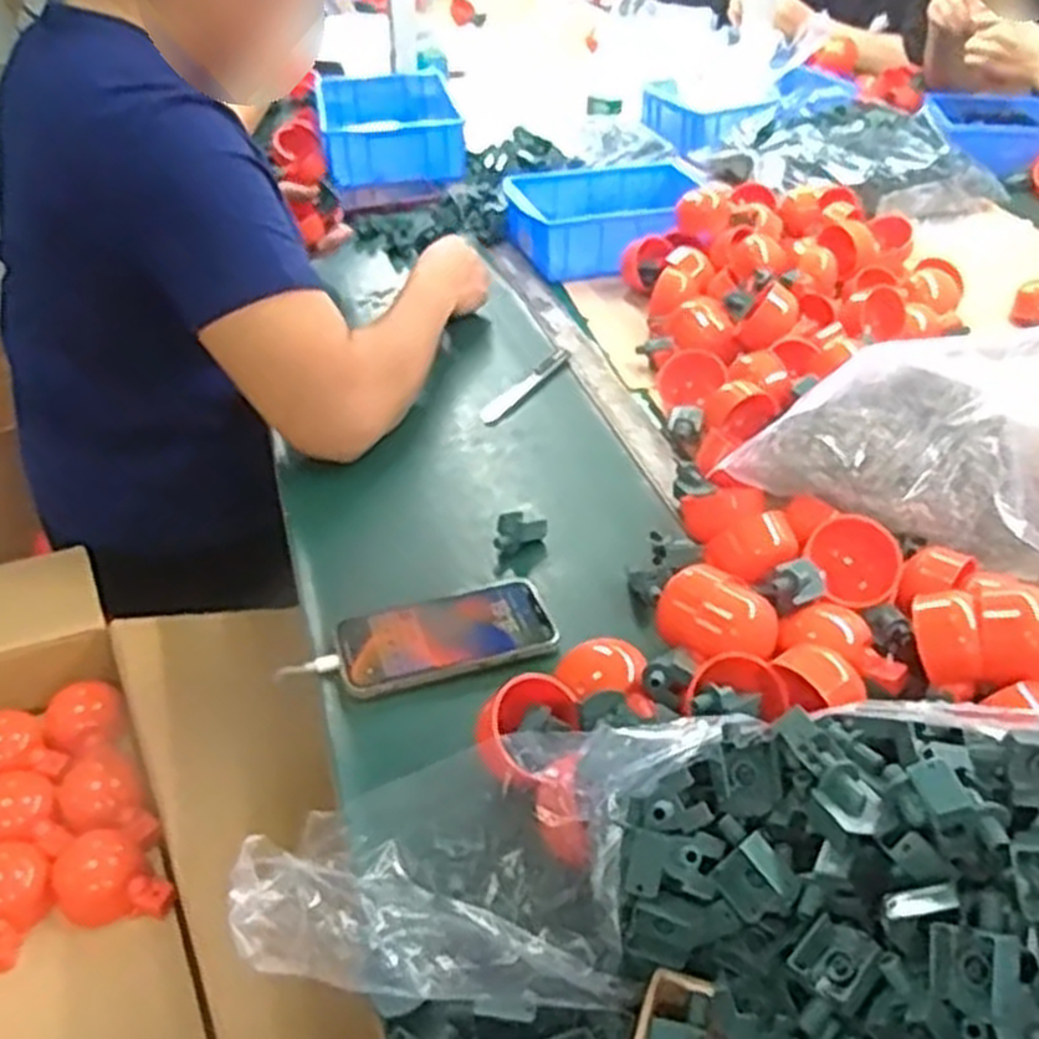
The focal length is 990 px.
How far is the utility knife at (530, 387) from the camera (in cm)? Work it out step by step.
Opposite edges: (482, 422), (569, 353)
Actual size across the line of sight ≈ 10.9 cm
Size in the image = √((569 − 482)² + (422 − 353)²) = 111 px
Depth = focal length × actual size / size in the image = 990 × 10.9 / 111 = 97.2 cm
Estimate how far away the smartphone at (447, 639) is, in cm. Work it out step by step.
Opposite edges: (340, 668), (550, 617)
Actual size across the line of sight ≈ 15.0 cm
Size in the image = √((550 − 340)² + (668 − 617)²) = 216 px
Depth = focal length × actual size / size in the image = 990 × 15.0 / 216 = 68.8 cm
